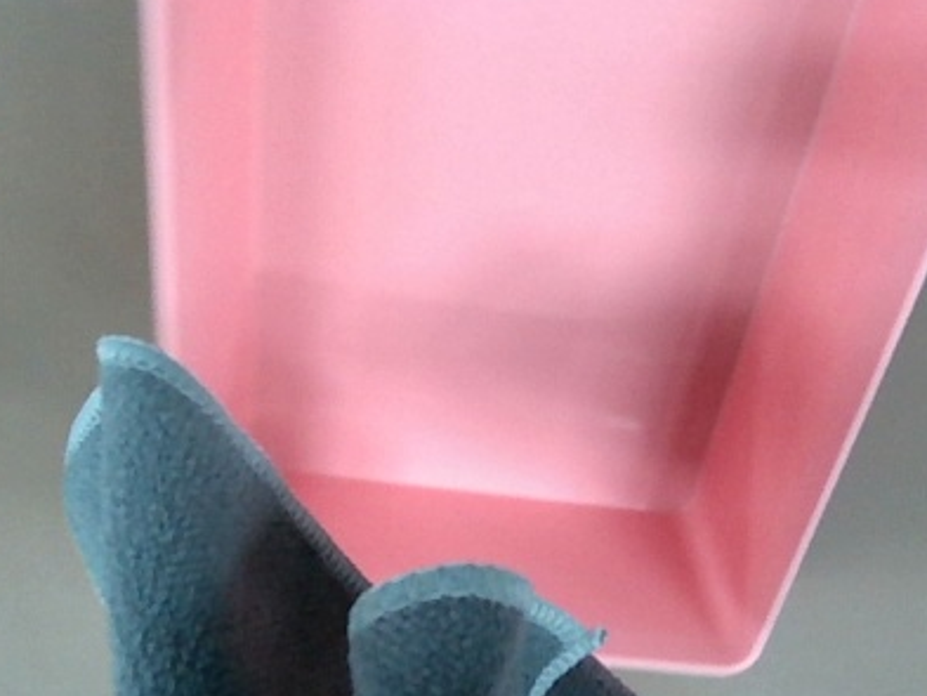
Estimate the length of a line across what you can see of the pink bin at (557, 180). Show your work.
True size ~ 24.6 cm
Edges: (154, 273), (923, 273)
Size in the image = 923 - 154 = 769 px
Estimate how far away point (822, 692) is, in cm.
54.7
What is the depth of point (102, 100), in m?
0.35
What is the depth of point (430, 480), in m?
0.45
